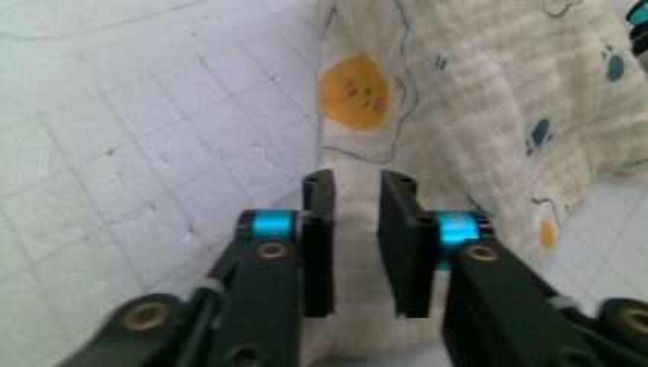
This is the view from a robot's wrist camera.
1. What distance separates the surface at (104, 161) from the camera?
Approx. 11 cm
2. Along the viewing direction, how far away is the surface at (393, 64)?
Approx. 11 cm
3. I'd like the distance from the camera to the surface at (51, 147).
Approx. 11 cm
4. distance camera the surface at (301, 48)
Approx. 15 cm
5. Please compute the straight-line distance between the surface at (410, 274) and the surface at (104, 161).
Approx. 10 cm
